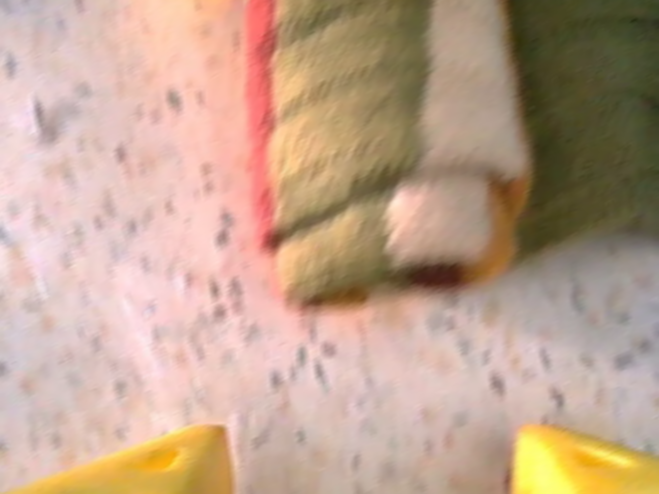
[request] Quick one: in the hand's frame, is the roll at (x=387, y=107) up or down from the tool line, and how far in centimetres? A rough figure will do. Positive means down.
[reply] -5
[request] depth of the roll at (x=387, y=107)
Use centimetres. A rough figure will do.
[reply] 8
